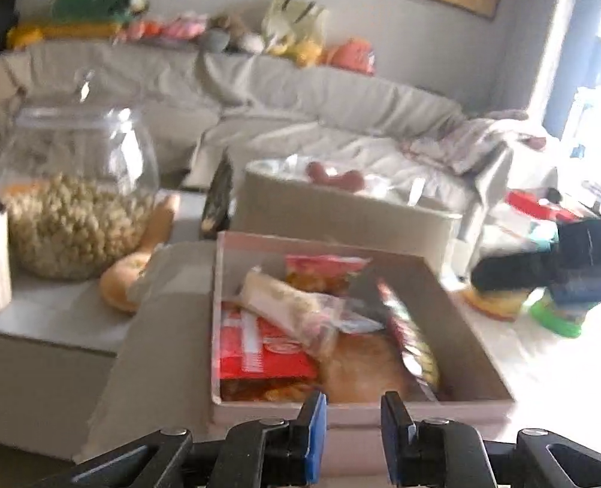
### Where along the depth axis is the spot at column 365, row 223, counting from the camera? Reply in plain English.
Around 0.45 m.

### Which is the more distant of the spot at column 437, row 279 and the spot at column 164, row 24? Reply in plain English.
My answer is the spot at column 164, row 24.

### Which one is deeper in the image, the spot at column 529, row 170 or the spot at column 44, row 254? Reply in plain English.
The spot at column 529, row 170 is further.

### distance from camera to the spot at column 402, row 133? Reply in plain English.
I'd say 2.10 m.

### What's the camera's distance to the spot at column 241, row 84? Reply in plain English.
Looks like 1.98 m.

